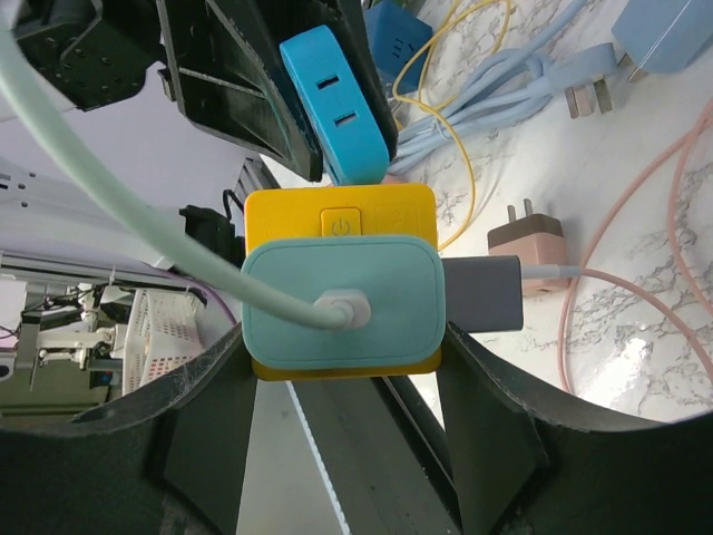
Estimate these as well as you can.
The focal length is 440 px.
### What depth does the camera see the surface at 488,288 at (centimetres)?
It's roughly 15.8 centimetres from the lens.

### How far back from the lens is the surface at 412,464 (centimetres)?
Roughly 34.4 centimetres.

### Measure the straight-line distance from the surface at 601,36 to the surface at 508,213. In centimetres, please.
Straight line: 12.1 centimetres.

### I need the actual distance from the surface at 140,212 to the surface at 412,464, not the on-screen one. In centimetres, please.
They're about 32.4 centimetres apart.

